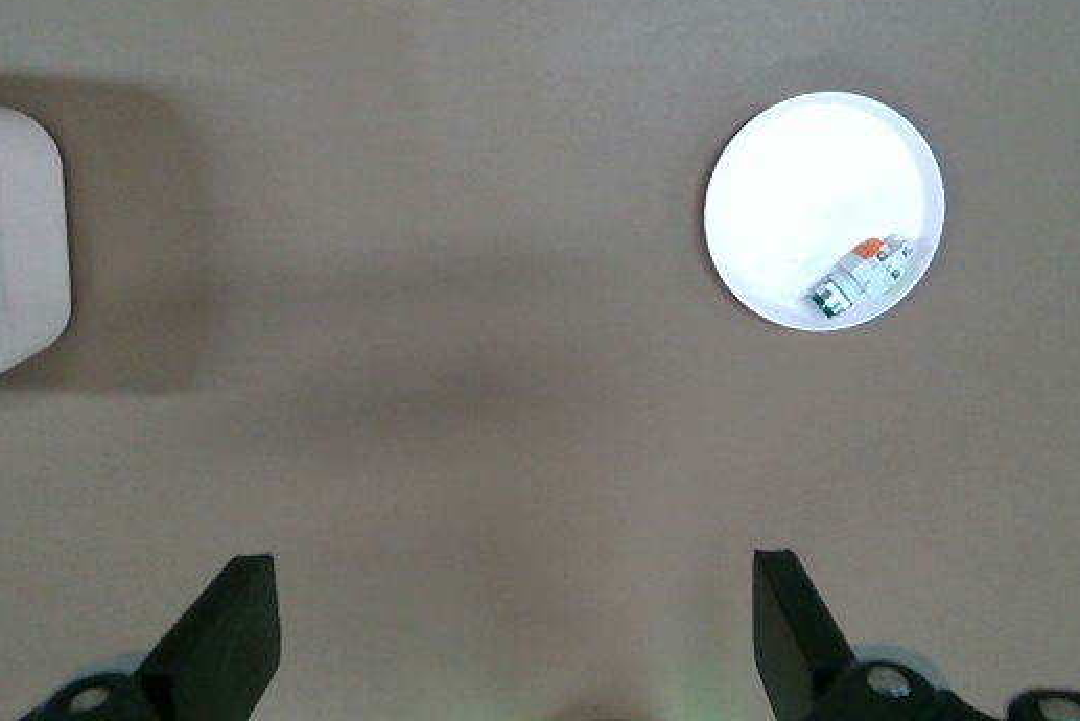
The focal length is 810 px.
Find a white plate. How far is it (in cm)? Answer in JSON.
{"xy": [826, 174], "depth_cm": 62.8}
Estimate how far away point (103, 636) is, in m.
0.711
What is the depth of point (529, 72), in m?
0.620
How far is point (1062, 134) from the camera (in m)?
0.623
